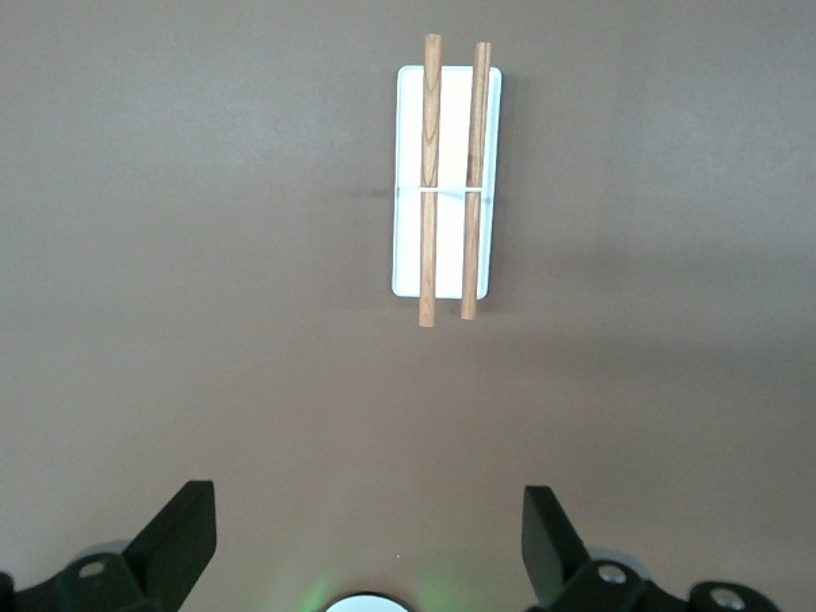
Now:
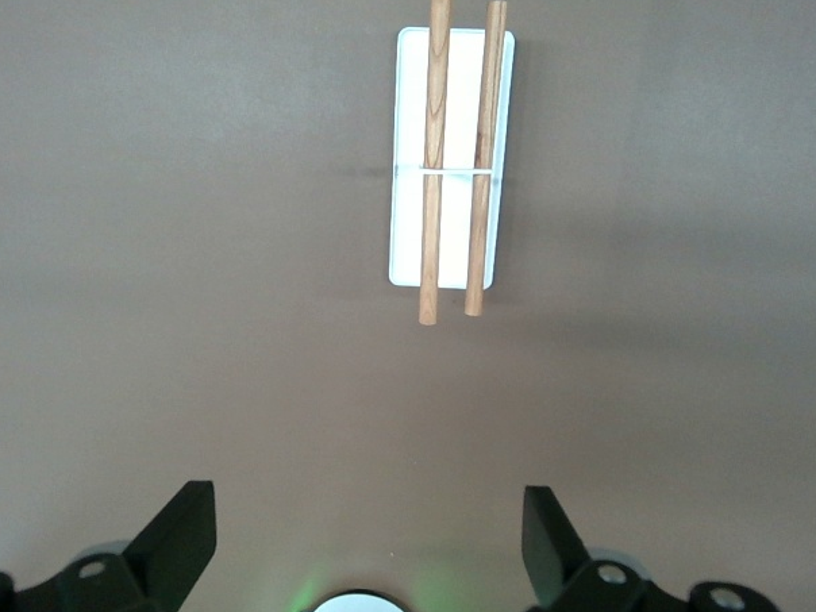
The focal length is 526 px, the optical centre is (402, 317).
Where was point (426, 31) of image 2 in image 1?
[421, 69]
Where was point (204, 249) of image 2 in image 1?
[223, 265]
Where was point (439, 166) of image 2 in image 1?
[434, 185]
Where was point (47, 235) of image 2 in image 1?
[82, 255]
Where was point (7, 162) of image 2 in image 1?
[49, 190]
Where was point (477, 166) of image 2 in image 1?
[469, 185]
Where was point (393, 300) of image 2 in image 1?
[396, 310]
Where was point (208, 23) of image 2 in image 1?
[230, 65]
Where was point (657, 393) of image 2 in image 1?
[645, 396]
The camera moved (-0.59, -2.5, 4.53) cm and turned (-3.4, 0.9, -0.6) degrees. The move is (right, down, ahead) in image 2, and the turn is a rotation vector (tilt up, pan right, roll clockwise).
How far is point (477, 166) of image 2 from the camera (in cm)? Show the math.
Same point in image 1: (469, 185)
Lens distortion: small
Without the rotation = (469, 185) rotated by (3.4, -0.9, 0.6) degrees = (463, 152)
Disparity in x = 463 - 477 = -14 px
Pixels from centre = 463 - 402 = 61 px
Depth = (focal length * move right - pixels from centre * move ahead) / disparity = (526 * (-0.59) - 61 * 4.53) / (-14) = (-310.34 - 276.33) / (-14) = -586.67 / (-14) = 41.9 cm
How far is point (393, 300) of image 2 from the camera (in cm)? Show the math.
Same point in image 1: (396, 310)
Lens distortion: small
Without the rotation = (396, 310) rotated by (3.4, -0.9, 0.6) degrees = (388, 279)
Disparity in y = 279 - 300 = -21 px
Pixels from centre = 279 - 317 = -38 px
Depth = (focal length * move down - pixels from centre * move ahead) / disparity = (526 * (-2.5) - (-38) * 4.53) / (-21) = (-1315 - (-172.14)) / (-21) = -1142.86 / (-21) = 54.4 cm
